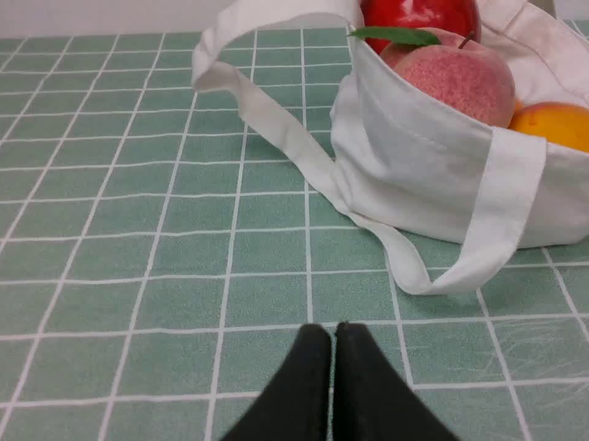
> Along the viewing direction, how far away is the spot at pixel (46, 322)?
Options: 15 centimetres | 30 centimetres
30 centimetres
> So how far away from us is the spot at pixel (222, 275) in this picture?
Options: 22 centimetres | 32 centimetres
32 centimetres
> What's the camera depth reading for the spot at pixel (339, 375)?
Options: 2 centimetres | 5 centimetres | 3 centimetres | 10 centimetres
10 centimetres
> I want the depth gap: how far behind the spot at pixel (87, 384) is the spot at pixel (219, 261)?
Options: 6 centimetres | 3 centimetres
6 centimetres
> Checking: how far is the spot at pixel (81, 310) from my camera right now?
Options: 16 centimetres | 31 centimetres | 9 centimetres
31 centimetres
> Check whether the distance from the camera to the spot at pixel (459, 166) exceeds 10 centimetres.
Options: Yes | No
Yes
